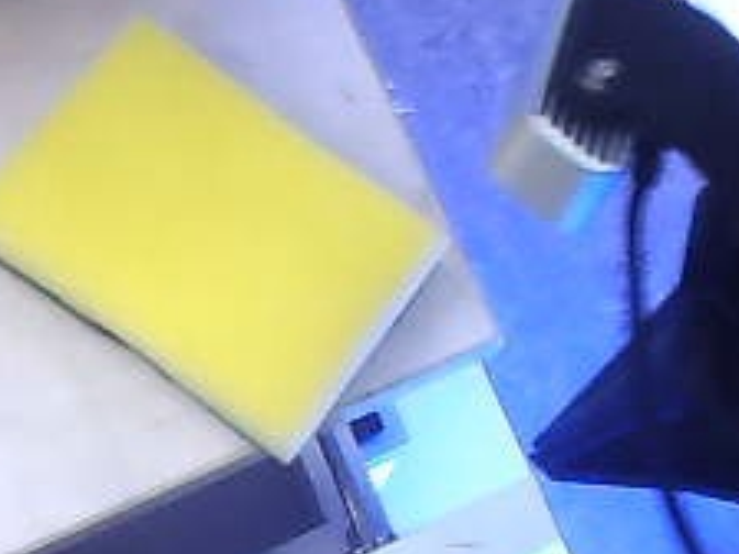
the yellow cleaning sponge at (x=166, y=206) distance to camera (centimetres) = 37.2
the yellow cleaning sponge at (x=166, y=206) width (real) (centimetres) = 6.6
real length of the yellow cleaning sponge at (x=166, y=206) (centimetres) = 10.0
